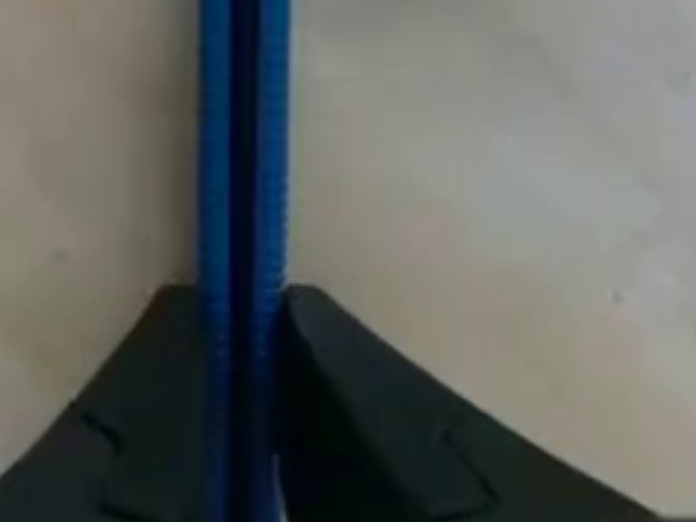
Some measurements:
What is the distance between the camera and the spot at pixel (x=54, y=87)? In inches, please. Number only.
3.7
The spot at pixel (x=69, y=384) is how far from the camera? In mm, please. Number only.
96
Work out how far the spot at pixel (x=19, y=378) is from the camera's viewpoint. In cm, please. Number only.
9.5
